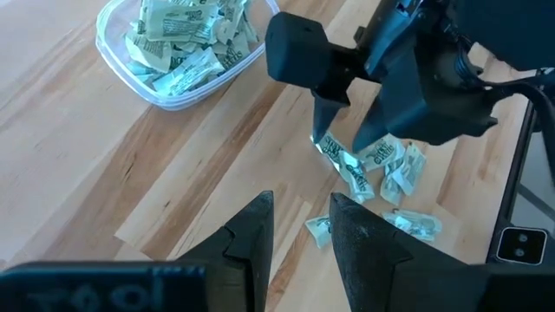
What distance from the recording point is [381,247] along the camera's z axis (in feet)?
0.23

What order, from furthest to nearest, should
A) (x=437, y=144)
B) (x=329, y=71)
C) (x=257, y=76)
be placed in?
(x=257, y=76), (x=329, y=71), (x=437, y=144)

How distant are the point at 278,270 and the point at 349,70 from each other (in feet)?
0.59

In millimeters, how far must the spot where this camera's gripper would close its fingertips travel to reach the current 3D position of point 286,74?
108

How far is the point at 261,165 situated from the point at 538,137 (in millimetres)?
433

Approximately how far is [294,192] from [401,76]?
0.479ft

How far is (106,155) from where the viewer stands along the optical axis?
227 millimetres

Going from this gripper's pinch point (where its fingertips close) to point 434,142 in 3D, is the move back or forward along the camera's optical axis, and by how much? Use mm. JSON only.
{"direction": "forward", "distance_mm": 65}

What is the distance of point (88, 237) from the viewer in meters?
0.21

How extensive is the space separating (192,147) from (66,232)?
4.44 inches

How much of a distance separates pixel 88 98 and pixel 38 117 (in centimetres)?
3.7

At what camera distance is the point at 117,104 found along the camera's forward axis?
0.777 feet

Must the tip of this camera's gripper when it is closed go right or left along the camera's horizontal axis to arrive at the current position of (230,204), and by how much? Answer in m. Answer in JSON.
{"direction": "left", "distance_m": 0.054}

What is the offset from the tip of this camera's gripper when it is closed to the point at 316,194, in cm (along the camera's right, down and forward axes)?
(2.7, 1.7, 17.1)

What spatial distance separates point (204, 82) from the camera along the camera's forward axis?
237 mm

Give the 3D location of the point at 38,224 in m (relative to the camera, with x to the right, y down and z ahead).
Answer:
(-0.176, 0.048, 0.204)

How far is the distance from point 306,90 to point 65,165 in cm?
22.7

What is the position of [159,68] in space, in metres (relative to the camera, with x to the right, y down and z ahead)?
(-0.091, -0.069, 0.213)

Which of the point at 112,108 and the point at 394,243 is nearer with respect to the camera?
the point at 394,243

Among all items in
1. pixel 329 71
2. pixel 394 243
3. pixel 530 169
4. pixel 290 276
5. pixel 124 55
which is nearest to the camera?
pixel 394 243

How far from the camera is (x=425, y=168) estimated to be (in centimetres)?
33.3

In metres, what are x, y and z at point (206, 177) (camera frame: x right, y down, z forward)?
(-0.064, 0.016, 0.249)

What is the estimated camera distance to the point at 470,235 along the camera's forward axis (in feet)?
1.10

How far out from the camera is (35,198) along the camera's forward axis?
20.6 cm

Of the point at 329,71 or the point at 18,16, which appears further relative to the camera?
the point at 18,16

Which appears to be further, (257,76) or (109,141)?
(257,76)

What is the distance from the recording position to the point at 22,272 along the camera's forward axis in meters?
0.04
